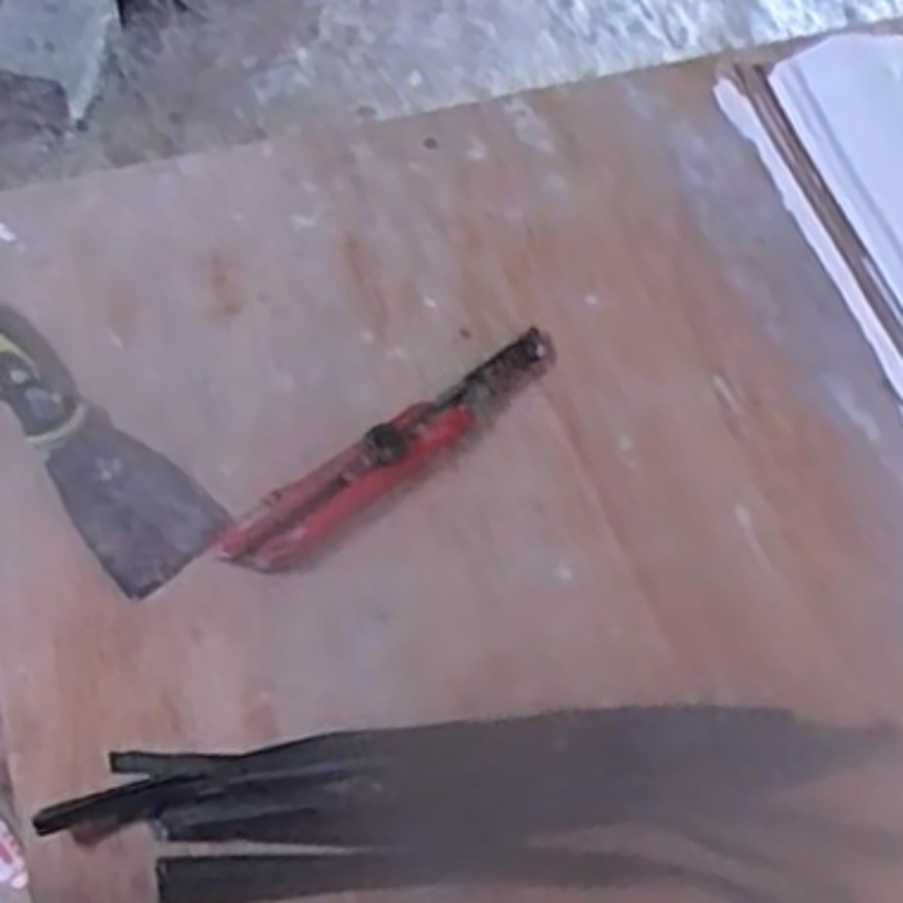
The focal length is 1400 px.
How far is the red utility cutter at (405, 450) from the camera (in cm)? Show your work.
Opposite edges: (235, 563), (548, 338)
True span across the view ≈ 18.3 cm
Apparent span = sqrt((548 - 235)^2 + (563 - 338)^2) = 385 px
Distance from the camera = focal length * true span / apparent span = 1400 * 18.3 / 385 = 66.5 cm
